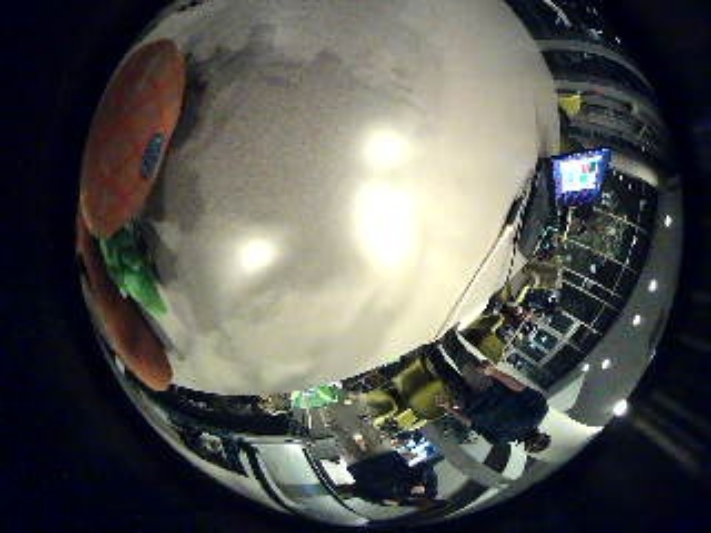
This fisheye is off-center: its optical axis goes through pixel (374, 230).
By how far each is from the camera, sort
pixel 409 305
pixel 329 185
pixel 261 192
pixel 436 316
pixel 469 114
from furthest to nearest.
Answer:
pixel 436 316 → pixel 409 305 → pixel 469 114 → pixel 329 185 → pixel 261 192

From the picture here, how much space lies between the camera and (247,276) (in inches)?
4.02

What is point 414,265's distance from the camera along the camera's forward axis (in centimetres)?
18.1

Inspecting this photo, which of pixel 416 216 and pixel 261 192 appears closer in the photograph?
pixel 261 192

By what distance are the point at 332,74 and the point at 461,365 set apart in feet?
4.65

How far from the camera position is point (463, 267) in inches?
9.51

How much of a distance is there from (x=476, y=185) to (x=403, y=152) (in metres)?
0.13

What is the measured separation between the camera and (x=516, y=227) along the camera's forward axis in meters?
0.33

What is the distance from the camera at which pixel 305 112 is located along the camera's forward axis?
91mm

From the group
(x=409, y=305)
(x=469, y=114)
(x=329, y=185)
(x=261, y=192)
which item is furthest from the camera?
(x=409, y=305)

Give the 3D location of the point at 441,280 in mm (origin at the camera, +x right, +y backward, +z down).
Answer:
(91, -220, 82)

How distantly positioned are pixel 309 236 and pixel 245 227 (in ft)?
0.15

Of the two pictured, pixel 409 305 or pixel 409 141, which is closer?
pixel 409 141

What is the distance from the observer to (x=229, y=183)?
0.269ft

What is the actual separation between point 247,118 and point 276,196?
2.18 inches

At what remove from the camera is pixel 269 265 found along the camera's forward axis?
4.28 inches

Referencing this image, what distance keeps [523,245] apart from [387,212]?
46.2 cm

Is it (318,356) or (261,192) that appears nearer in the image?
(261,192)

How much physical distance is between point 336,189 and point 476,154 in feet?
0.58

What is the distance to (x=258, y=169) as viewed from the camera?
89mm

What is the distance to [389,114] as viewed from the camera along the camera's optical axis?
11.8 cm

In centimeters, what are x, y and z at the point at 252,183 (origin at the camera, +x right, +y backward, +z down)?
(-8.0, -9.0, -2.6)

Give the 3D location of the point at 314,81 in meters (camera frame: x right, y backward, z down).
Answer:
(-0.042, -0.086, -0.096)
